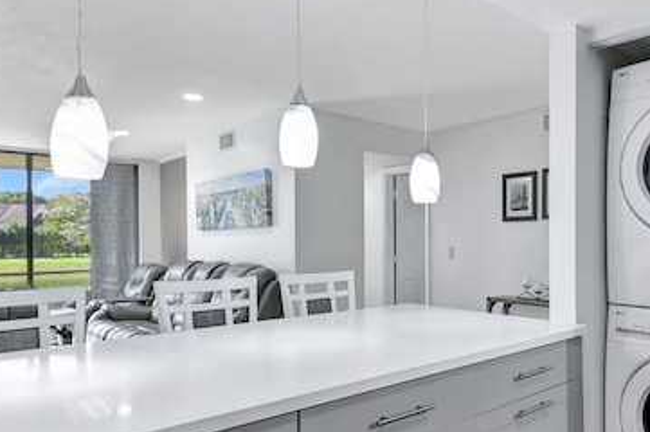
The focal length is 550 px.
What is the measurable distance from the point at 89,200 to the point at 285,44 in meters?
5.44

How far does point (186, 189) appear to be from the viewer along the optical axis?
7469 millimetres

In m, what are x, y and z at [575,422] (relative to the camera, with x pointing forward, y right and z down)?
(1.96, 0.97, 0.80)

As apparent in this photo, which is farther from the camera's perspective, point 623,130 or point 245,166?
point 245,166

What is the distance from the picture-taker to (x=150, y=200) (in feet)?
27.4

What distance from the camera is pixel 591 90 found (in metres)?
2.22

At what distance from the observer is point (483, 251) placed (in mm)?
5225

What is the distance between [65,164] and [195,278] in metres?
4.08

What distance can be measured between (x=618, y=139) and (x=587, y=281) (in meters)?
0.59

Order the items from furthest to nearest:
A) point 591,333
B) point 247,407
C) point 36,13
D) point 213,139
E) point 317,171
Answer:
point 213,139, point 317,171, point 36,13, point 591,333, point 247,407

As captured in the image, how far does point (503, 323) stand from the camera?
84.9 inches

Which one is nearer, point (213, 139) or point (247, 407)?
point (247, 407)

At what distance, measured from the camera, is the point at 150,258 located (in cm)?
829

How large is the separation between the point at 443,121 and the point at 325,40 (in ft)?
7.68

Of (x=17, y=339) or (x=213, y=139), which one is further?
(x=213, y=139)

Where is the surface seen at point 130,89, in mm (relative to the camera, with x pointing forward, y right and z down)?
(4622, -1443, -943)

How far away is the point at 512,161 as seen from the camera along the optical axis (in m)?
4.99

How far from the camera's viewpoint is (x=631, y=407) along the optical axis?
1.97m

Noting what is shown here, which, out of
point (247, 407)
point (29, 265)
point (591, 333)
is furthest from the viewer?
point (29, 265)

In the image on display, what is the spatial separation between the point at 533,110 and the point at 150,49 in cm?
309

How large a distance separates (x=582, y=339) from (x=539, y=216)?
2.79 meters

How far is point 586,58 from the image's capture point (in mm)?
2236

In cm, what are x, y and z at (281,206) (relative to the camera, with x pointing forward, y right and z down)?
(512, -36, -7)
